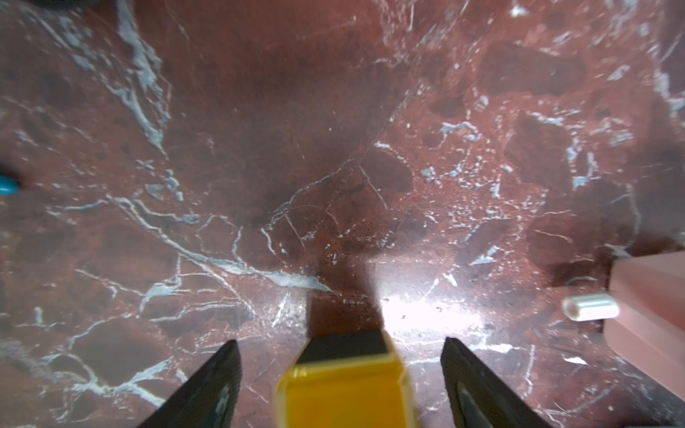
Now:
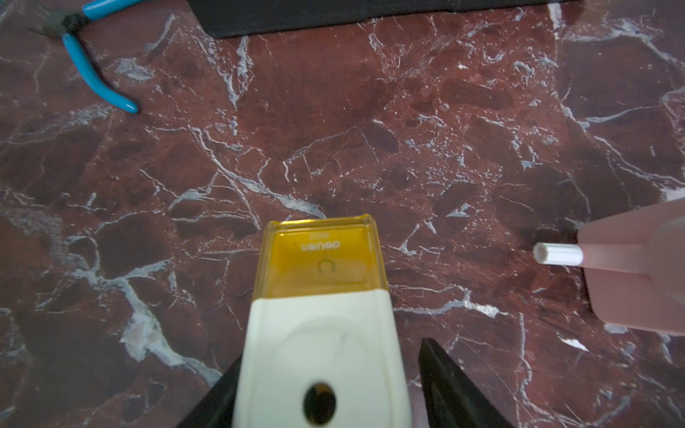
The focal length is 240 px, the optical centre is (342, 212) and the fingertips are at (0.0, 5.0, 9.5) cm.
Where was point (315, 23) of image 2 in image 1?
out of view
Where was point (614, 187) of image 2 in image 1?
[679, 195]
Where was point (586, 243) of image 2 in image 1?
[618, 279]
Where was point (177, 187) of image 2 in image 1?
[137, 284]
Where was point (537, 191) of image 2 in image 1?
[582, 217]
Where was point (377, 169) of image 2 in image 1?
[386, 219]
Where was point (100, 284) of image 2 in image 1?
[108, 392]
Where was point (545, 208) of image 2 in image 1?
[586, 236]
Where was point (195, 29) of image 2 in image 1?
out of view
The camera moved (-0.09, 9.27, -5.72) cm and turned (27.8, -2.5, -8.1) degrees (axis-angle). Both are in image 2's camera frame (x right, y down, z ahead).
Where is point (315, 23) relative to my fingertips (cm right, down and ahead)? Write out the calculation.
Match in image 1: out of view, so can't triangulate
Depth: about 18.9 cm
Right of the camera: about -2.1 cm
Down from the camera: about -13.9 cm
Offset = (right, down, depth) - fingertips = (-2.1, -13.9, 18.9) - (0.0, 5.0, 9.5) = (-2.1, -18.9, 9.4) cm
If I closed now, would that point be between the fingertips? no
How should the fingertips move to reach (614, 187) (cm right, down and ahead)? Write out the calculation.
Match in image 1: (679, 195)
Lens distortion: small
Without the rotation = (679, 195) rotated by (-27.8, 2.5, 8.1) degrees = (759, 384)
Shift in y = 384 - 187 = 197 px
Pixels from centre = 384 - 212 = 172 px
Depth = (focal length * move down - pixels from centre * move ahead) / shift = (240 * 9.27 - 172 * (-5.72)) / 197 = (2224.8 - (-983.84)) / 197 = 3208.64 / 197 = 16.3 cm
Right of the camera = (x - centre x) * depth / focal length = (614 - 342) * 16.3 / 240 = 18.5 cm
Down from the camera = (y - centre y) * depth / focal length = (187 - 212) * 16.3 / 240 = -1.7 cm
Offset = (right, down, depth) - fingertips = (18.5, -1.7, 16.3) - (0.0, 5.0, 9.5) = (18.5, -6.7, 6.8) cm
If I closed now, would that point be between the fingertips? no
